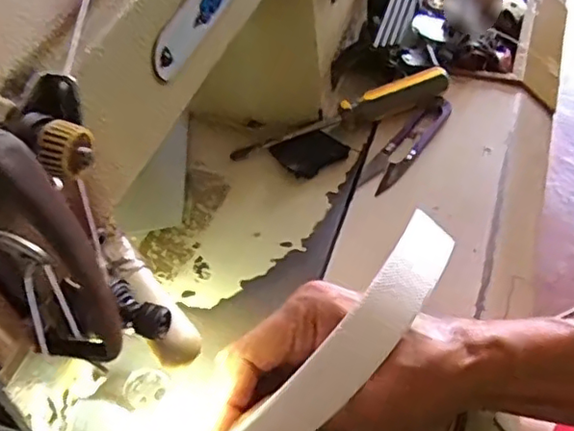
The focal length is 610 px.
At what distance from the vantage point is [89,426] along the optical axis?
32.2 cm

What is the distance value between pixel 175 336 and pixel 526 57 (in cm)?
38.8

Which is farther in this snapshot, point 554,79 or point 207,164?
point 554,79

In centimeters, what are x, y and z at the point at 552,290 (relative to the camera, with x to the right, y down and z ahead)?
(53.3, 15.0, 122.4)

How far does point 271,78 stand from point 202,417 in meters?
0.233

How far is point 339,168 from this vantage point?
0.430m

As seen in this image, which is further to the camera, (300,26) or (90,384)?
(300,26)

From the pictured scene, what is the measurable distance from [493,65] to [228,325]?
30.1 cm

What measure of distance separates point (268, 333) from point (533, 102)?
0.321m

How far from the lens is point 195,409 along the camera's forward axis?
1.060 feet

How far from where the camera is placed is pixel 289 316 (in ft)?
0.895

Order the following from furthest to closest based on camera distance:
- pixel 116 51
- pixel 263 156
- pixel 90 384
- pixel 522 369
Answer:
pixel 263 156
pixel 90 384
pixel 522 369
pixel 116 51

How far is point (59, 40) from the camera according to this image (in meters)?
0.181

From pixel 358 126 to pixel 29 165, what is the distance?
34.3cm

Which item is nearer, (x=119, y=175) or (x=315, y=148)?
(x=119, y=175)

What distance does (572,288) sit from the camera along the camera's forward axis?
1.248 metres

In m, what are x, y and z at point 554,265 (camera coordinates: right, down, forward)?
(0.561, 0.104, 1.280)

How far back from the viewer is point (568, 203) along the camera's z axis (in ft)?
4.499

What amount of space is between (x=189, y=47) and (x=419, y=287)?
0.466 feet

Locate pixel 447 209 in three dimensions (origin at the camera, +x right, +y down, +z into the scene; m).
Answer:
(0.107, -0.004, 0.405)

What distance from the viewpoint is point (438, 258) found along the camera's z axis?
0.285m

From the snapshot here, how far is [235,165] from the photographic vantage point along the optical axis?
1.434 ft

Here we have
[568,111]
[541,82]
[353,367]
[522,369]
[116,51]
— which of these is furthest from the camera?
[568,111]
